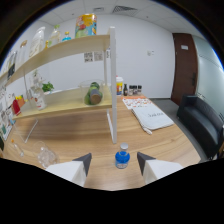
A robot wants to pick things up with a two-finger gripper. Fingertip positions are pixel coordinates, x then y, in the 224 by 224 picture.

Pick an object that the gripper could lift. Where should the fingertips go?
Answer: [[114, 155], [130, 149]]

